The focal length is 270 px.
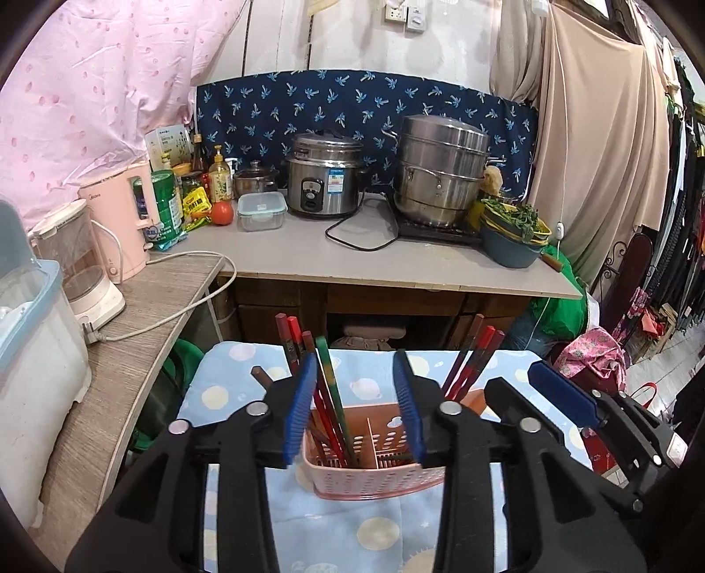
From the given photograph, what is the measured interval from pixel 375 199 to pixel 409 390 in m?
1.075

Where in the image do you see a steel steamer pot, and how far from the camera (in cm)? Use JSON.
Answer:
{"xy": [440, 169], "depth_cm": 67.0}

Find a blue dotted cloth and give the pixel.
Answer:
[344,529]

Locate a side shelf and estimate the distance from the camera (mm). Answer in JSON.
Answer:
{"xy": [146, 318], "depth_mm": 385}

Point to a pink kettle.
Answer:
[123,220]

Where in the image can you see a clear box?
[260, 211]

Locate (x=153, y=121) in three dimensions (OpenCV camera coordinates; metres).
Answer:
(-0.713, -0.586, 0.628)

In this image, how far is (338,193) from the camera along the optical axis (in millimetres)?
799

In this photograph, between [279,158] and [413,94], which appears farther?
[279,158]

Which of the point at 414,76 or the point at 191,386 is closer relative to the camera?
the point at 191,386

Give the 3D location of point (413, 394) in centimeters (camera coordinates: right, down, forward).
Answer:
(2.1, 3.8, 8.9)

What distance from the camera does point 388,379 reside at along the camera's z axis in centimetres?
42.5

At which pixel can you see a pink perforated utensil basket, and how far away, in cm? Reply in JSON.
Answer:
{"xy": [375, 478], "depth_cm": 20.0}

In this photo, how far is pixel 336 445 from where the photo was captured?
0.236 metres

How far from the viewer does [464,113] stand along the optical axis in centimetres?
86.5

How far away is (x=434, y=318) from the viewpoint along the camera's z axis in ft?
3.294

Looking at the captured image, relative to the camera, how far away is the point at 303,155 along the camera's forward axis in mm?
740

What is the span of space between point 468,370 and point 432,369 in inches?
9.63

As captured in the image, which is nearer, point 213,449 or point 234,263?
point 213,449

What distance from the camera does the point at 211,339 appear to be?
673 mm

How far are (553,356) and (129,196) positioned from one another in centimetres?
148.7

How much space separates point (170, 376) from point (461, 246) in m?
0.910

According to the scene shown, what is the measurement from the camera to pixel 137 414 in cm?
25.3
